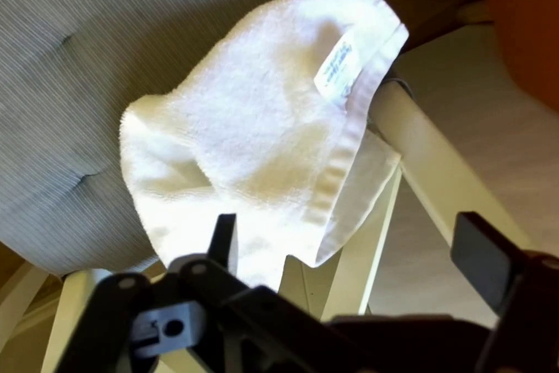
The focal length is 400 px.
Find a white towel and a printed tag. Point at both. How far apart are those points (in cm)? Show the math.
White towel: pixel (240, 145), depth ≈ 24.7 cm
Printed tag: pixel (341, 68), depth ≈ 25.3 cm
Offset across the image ≈ 7.9 cm
Depth offset = 25.3 - 24.7 = 0.6 cm
Distance = √(offset across the image² + depth offset²) = √(7.9² + 0.6²) = 7.9 cm
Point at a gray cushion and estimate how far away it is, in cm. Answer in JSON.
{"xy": [45, 48], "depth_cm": 28.6}
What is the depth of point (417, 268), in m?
0.382
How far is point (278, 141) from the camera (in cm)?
24.9
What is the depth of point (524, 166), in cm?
42.9
